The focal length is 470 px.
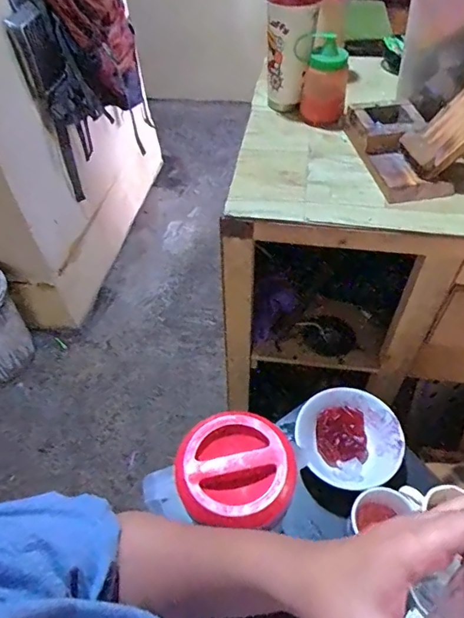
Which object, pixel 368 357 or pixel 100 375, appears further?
pixel 100 375

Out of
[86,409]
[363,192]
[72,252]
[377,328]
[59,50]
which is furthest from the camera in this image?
[72,252]

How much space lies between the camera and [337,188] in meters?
0.677

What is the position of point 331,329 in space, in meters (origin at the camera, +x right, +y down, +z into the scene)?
(0.187, 0.038, 0.875)

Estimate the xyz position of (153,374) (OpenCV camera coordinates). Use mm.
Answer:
(-289, 241, 1713)

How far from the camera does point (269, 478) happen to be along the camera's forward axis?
0.492 meters

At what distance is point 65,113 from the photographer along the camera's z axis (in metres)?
1.425

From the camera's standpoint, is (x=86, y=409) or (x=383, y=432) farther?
(x=86, y=409)

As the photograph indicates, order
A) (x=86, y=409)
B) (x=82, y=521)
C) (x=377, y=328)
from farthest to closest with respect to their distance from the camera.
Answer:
(x=86, y=409) > (x=377, y=328) > (x=82, y=521)

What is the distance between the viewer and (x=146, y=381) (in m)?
1.701

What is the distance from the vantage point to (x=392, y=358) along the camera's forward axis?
82.3cm

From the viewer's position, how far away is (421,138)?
2.200ft

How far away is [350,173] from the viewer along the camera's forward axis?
0.698 meters

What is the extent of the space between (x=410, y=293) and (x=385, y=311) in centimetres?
15.0

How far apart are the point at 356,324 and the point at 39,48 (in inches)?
44.56

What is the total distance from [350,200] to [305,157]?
11.7 centimetres

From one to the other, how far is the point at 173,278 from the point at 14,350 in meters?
0.673

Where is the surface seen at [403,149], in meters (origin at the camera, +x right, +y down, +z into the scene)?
(0.247, -0.230, 0.671)

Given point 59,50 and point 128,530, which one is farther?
point 59,50

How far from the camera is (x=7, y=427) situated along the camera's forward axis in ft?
5.460

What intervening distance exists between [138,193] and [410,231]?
1809mm

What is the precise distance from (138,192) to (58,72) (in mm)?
872

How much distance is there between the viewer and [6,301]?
1532 mm
